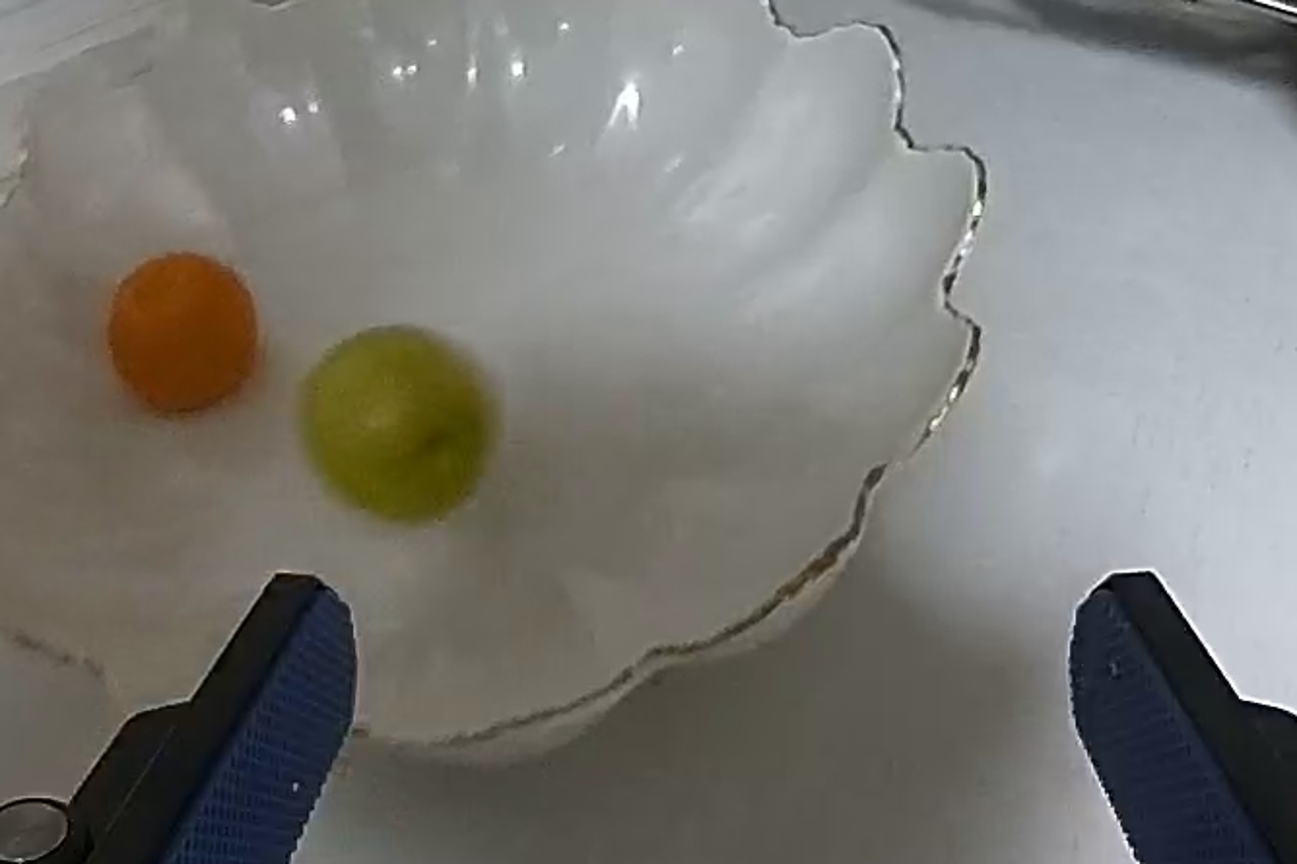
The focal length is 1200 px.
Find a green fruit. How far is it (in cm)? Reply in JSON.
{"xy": [399, 418], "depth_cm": 27.2}
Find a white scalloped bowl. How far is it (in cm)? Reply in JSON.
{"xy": [690, 243], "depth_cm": 36.1}
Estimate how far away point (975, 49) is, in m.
0.456
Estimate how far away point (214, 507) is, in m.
0.296
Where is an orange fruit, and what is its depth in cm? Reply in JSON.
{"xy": [183, 331], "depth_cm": 30.4}
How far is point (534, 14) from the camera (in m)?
0.383
